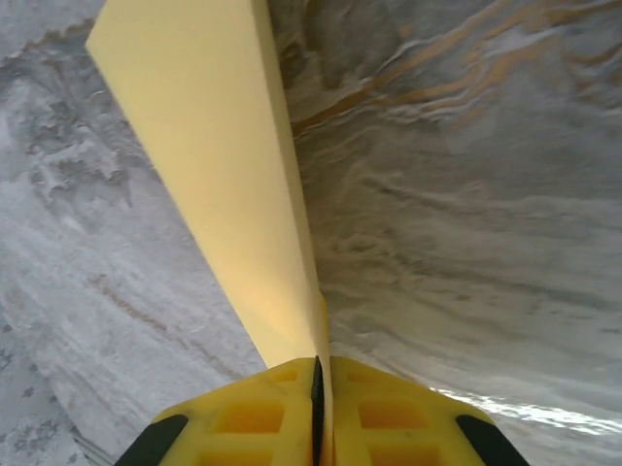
Would the gripper still be short of the yellow-orange paper near x=219, y=165 after advancing 0.1 m in the direction it points?
A) Yes
B) No
=> B)
teleop check: sideways distance from claw to the yellow-orange paper near x=219, y=165?
A) left: 0.03 m
B) right: 0.03 m
=> A)
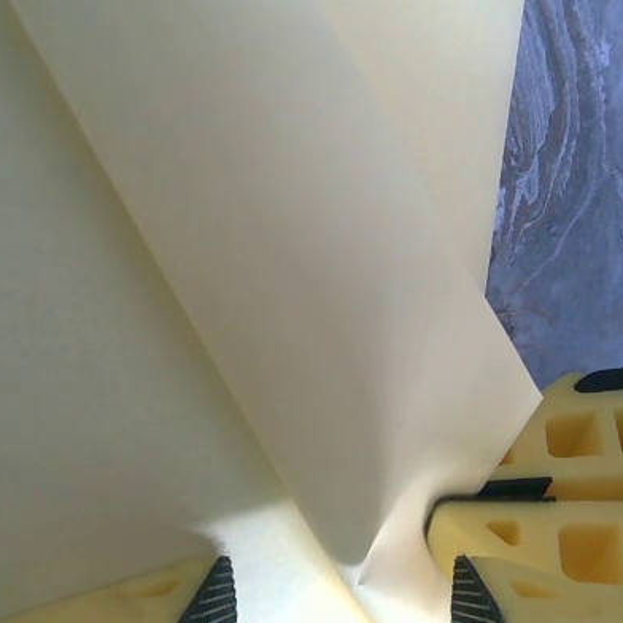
teleop check: sideways distance from claw to the paper near x=137, y=293?
A) left: 0.02 m
B) right: 0.02 m
=> A)
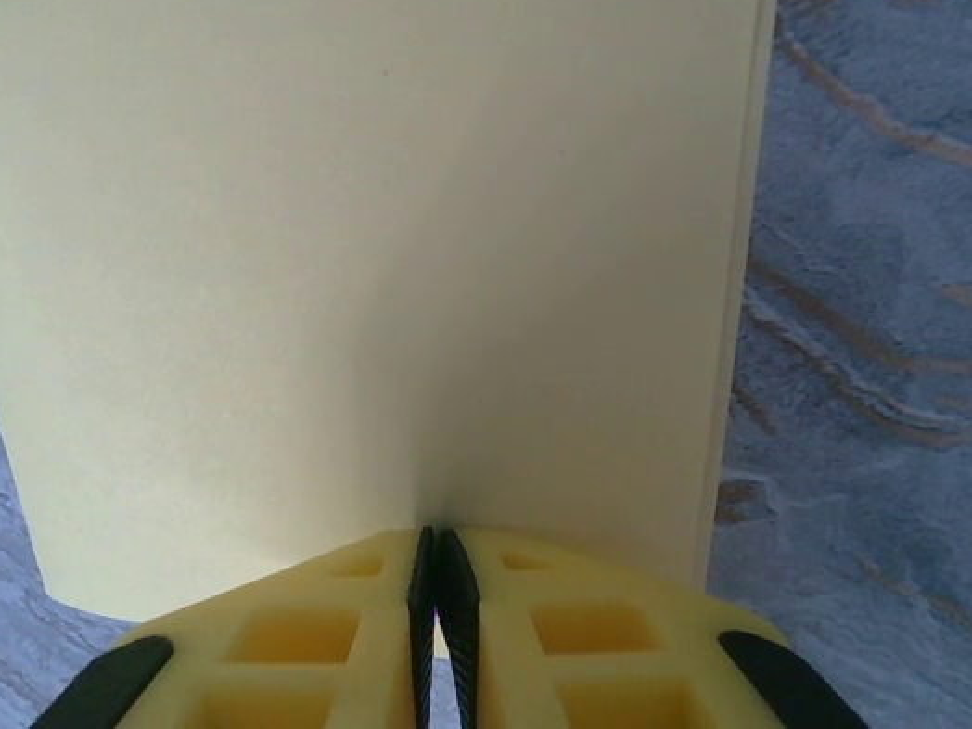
teleop check: sideways distance from claw to the paper near x=345, y=210? (Unit: metres) No need to be exact.
=> left: 0.01 m
